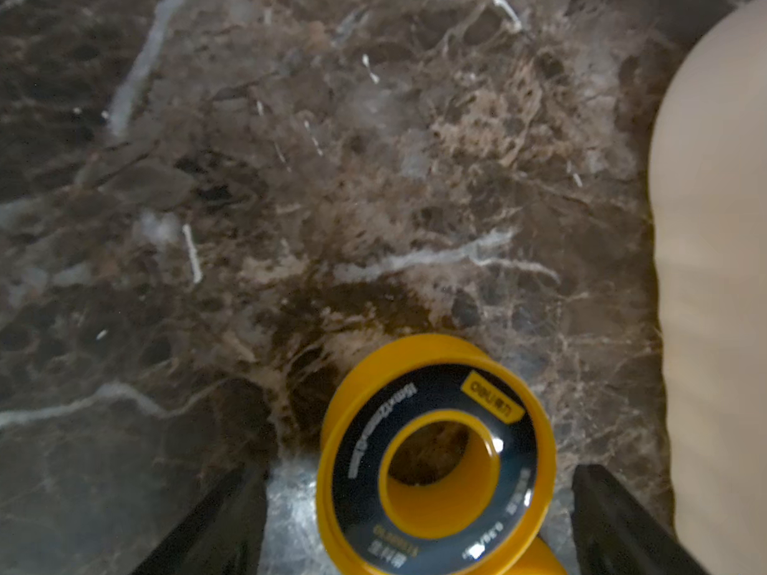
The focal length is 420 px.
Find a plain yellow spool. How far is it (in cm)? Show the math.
Position in the image: (422, 543)
Edges: (320, 461), (552, 482)
Size in pixels = sqrt((552 - 320)^2 + (482 - 461)^2) = 233 px
Physical size ≈ 5.6 cm
Depth = focal length * physical size / size in pixels = 420 * 5.6 / 233 = 10.1 cm
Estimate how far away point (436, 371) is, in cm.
9.4
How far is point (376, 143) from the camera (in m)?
0.10
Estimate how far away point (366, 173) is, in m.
0.10
